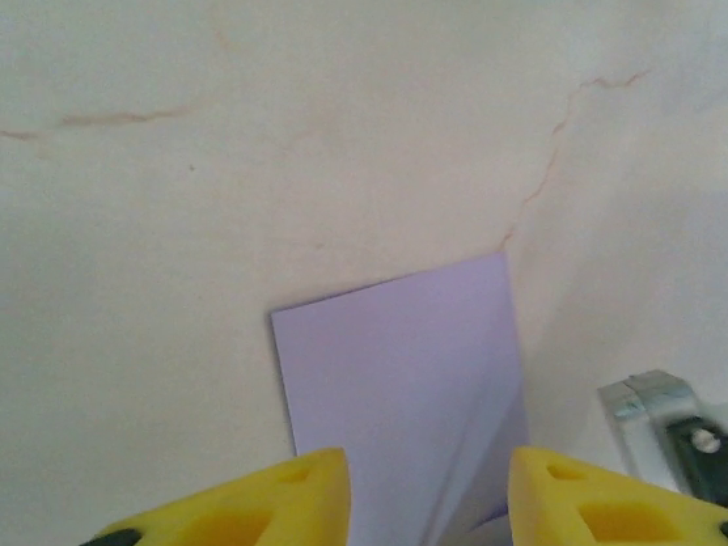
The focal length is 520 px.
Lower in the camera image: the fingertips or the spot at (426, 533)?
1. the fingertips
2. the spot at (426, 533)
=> 2
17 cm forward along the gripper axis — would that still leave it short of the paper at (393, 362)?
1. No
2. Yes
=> 1
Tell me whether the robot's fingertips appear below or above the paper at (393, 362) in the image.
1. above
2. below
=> 2
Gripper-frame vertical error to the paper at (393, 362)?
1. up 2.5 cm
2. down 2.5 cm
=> 2
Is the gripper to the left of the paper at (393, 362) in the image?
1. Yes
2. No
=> 2
